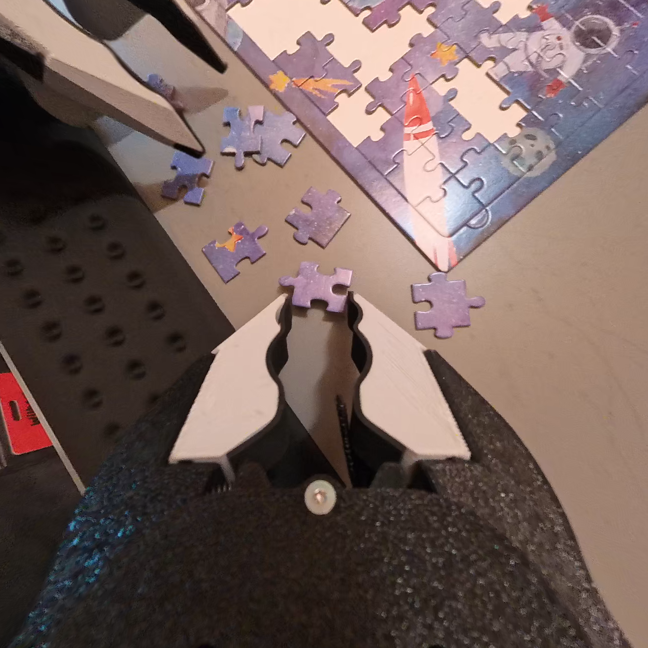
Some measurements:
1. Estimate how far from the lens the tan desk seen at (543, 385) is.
Roughly 15.2 cm.
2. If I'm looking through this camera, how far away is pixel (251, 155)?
Depth: 17.6 cm.
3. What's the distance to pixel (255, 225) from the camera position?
I'd say 17.2 cm.
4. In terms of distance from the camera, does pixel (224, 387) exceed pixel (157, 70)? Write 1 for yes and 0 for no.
0
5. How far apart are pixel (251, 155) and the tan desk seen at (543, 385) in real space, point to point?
Straight line: 22.4 cm.
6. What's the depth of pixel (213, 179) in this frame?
About 17.6 cm.
